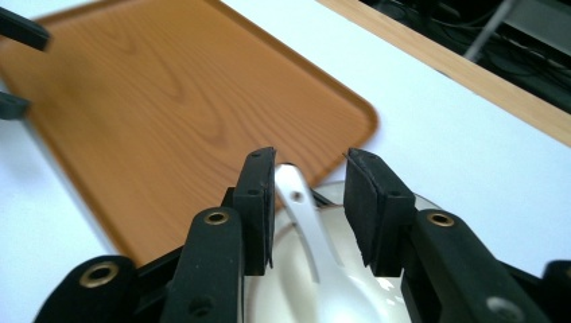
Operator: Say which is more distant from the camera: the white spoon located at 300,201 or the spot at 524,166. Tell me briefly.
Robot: The spot at 524,166 is the farther one.
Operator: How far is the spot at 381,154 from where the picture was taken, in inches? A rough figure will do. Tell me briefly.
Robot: It's 11 inches away.
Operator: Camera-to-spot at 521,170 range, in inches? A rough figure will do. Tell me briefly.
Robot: Maybe 12 inches.
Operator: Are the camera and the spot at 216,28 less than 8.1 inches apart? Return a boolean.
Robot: false
